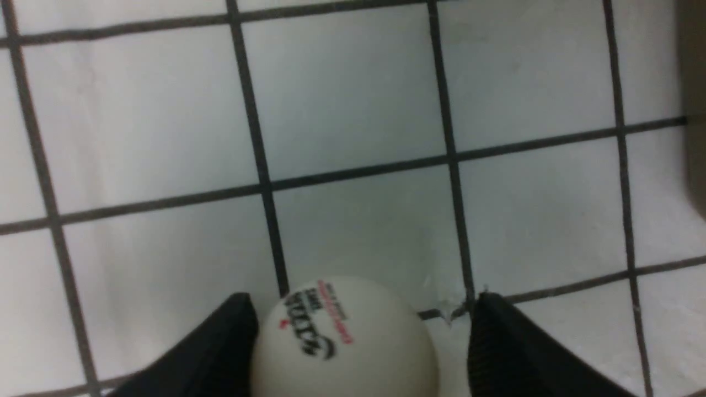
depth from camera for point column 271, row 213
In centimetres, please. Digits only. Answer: 12.1
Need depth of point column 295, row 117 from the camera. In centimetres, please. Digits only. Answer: 12.0
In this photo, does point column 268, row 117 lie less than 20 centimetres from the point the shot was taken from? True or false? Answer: true
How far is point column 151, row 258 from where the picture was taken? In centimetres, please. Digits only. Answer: 11.7
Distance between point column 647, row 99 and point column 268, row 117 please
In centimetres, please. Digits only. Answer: 10.0
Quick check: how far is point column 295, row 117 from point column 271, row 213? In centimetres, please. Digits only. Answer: 2.4
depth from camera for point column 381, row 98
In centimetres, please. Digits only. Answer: 12.3
